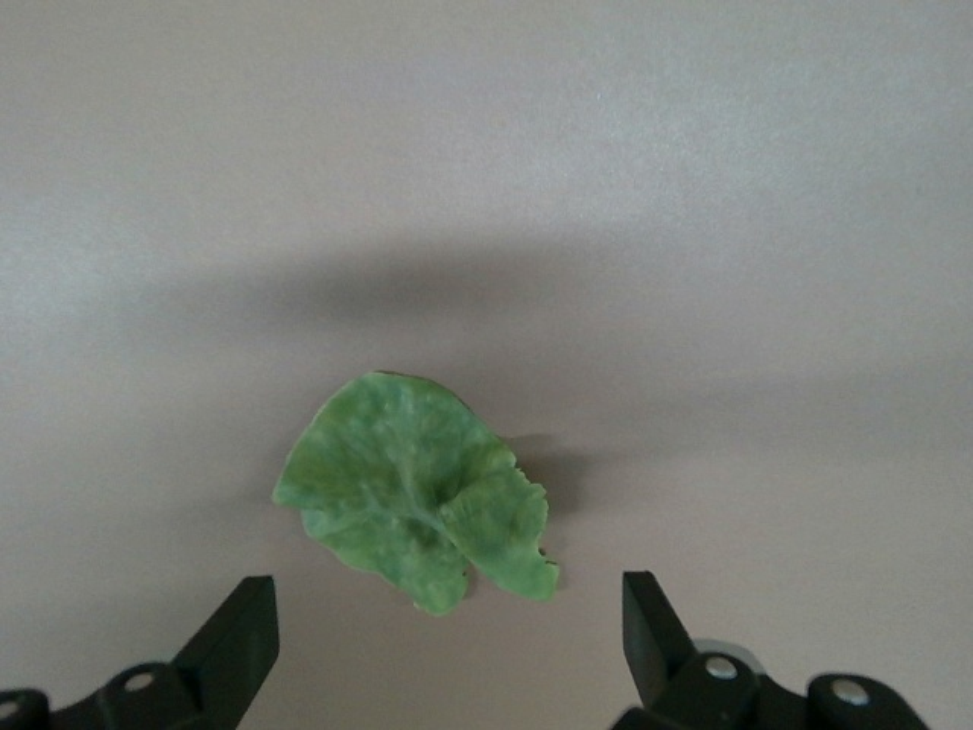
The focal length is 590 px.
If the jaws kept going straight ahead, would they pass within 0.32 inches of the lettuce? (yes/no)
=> no
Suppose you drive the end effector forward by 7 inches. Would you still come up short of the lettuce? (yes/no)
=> no
